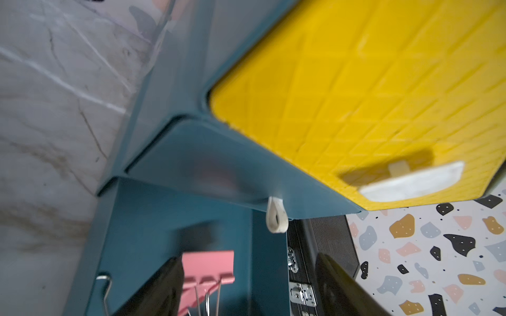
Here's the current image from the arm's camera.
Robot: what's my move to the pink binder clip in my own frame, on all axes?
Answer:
left by 3.8 centimetres; down by 6.2 centimetres; forward by 4.2 centimetres
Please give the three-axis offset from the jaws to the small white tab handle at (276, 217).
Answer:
right by 1.8 centimetres; up by 0.2 centimetres; forward by 3.1 centimetres
